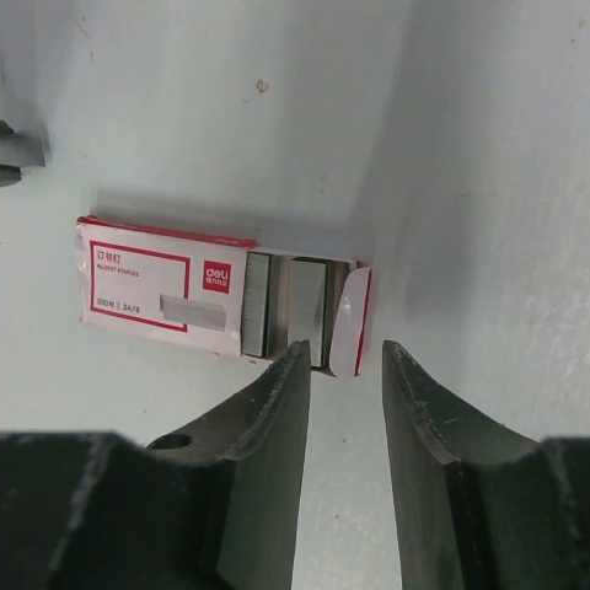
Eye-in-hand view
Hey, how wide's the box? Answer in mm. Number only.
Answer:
41
